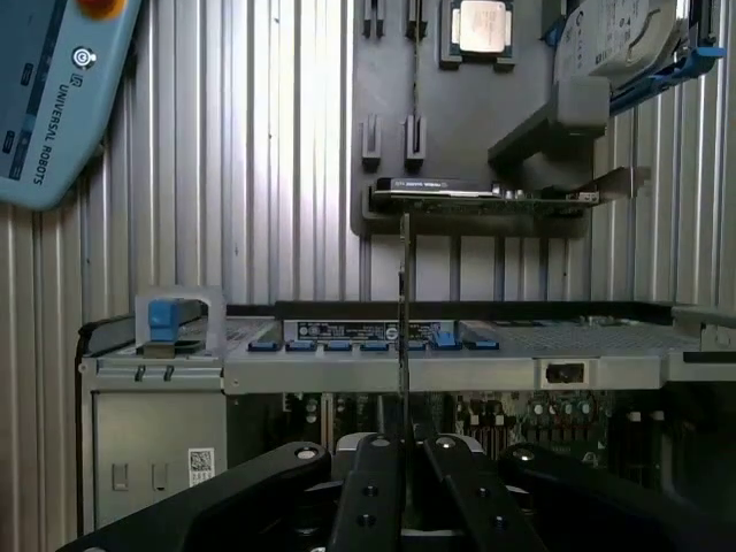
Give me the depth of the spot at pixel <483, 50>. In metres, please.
0.371 m
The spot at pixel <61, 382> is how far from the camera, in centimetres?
38.5 cm
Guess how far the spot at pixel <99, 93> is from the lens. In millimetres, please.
346 mm
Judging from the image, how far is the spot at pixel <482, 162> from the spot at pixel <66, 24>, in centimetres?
34.4 cm
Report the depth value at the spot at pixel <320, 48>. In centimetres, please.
38.8 cm
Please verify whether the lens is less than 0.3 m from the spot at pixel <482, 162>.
no
